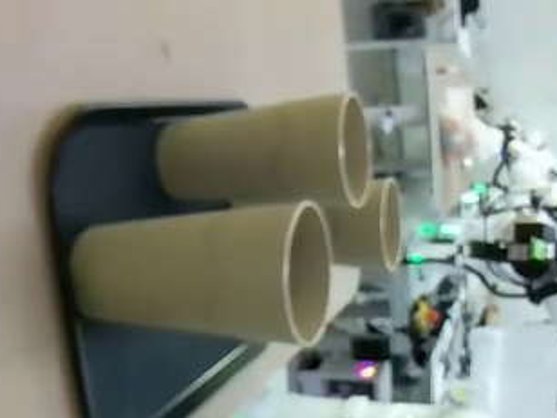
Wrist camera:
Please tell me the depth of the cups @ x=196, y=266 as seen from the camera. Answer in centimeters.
38.0
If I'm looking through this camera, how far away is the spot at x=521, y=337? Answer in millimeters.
2517
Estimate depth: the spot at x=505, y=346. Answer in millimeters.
2479
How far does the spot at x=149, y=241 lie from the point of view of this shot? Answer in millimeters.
399
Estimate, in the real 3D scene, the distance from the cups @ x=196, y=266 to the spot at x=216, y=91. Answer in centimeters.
29.8
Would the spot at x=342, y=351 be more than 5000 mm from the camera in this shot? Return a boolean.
False
